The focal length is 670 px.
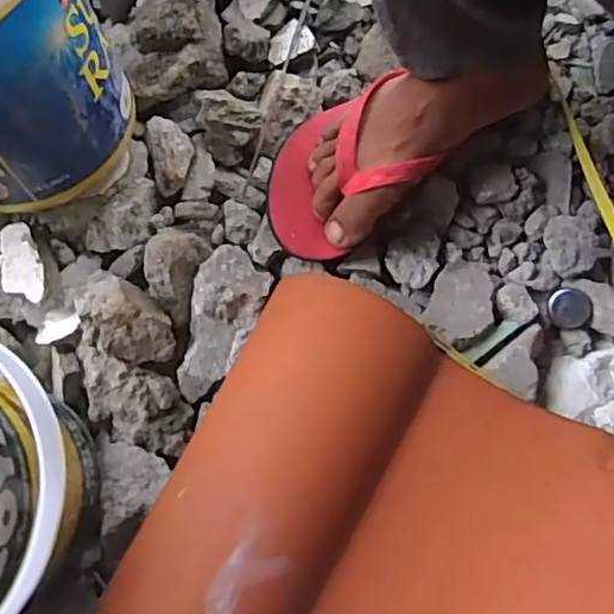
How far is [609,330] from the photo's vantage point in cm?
55.3

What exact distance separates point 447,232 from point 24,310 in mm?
356

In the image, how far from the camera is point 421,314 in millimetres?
558

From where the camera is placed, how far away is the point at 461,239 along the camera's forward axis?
1.905 ft

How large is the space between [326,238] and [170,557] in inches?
10.08

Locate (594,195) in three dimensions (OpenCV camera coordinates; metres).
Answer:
(0.246, -0.097, 0.570)

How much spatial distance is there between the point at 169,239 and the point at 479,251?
0.868ft

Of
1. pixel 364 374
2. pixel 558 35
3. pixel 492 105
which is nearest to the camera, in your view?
pixel 364 374

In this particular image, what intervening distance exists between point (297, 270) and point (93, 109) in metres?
0.197

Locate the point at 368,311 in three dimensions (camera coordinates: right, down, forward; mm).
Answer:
(45, 2, 490)

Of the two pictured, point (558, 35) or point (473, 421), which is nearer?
point (473, 421)

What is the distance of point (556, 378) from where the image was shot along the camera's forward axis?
559 mm

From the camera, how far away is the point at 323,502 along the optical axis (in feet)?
1.441

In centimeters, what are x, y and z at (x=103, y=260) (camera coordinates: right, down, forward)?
(-17.2, -4.1, 57.0)

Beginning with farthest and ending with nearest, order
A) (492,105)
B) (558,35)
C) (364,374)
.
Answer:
(558,35)
(492,105)
(364,374)

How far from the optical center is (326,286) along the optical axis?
1.650ft

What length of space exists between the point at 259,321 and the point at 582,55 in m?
0.379

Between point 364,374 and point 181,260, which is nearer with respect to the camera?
point 364,374

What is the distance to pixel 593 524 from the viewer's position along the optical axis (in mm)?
463

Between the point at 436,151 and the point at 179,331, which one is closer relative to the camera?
the point at 436,151

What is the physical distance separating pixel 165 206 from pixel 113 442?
0.641 feet

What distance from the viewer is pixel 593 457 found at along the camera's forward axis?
1.612 feet

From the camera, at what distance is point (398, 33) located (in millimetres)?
445
